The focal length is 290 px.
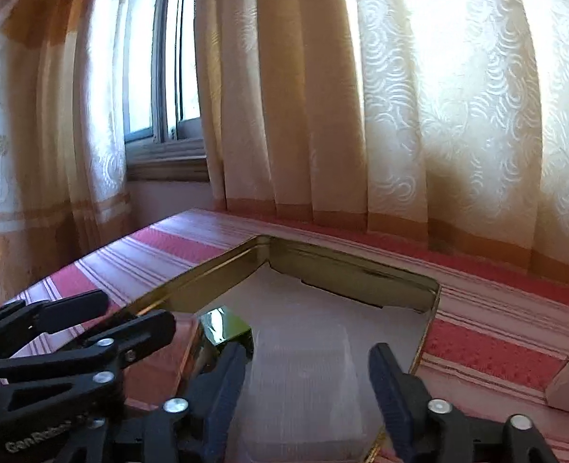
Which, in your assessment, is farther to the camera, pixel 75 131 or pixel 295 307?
pixel 75 131

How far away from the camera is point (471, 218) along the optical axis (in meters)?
0.342

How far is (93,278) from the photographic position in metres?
0.352

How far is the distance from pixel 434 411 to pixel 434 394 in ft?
0.449

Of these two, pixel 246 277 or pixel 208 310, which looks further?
pixel 246 277

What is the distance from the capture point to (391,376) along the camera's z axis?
0.269ft

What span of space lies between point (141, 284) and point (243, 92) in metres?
0.338

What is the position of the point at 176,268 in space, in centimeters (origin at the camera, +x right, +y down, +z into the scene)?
(-14.5, 4.5, 36.8)

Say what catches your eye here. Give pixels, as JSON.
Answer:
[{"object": "clear plastic box", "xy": [302, 397]}]

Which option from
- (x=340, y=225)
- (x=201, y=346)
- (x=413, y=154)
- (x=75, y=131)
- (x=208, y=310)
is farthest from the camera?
(x=75, y=131)

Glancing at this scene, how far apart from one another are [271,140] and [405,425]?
1.477ft

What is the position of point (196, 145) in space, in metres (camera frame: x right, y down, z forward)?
(-0.233, -0.235, 0.731)

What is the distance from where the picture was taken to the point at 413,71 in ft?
1.033

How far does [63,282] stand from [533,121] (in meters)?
0.676

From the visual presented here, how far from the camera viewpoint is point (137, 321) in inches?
4.77

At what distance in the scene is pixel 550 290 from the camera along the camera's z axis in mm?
262

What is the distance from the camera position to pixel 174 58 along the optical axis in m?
0.751

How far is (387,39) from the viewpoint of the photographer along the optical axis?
0.963ft
